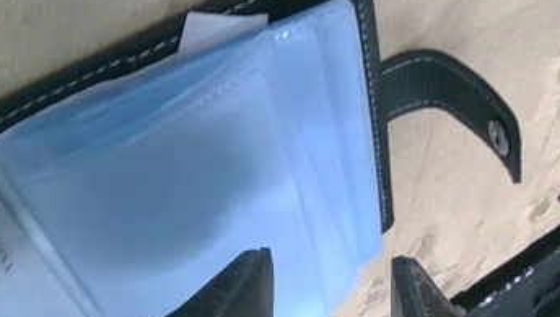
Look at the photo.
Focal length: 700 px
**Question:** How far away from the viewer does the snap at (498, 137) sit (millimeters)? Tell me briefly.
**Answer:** I'd say 173 millimeters.

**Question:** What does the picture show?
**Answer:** It shows an open dark wallet-like case with clear plastic sleeves and a snap strap, lying on a beige surface near a gripper's dark fingers.

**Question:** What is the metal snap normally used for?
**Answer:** It fastens the strap to keep the case closed.

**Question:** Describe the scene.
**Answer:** An open dark case with light stitching and clear, bluish plastic sleeves lies on a worn beige surface. A curved strap with a round metal snap sticks out from its right side. Two dark gripper fingers show at the bottom edge, and part of another dark stitched item is at the lower right.

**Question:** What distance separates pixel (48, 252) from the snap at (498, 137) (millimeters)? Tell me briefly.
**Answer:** Roughly 108 millimeters.

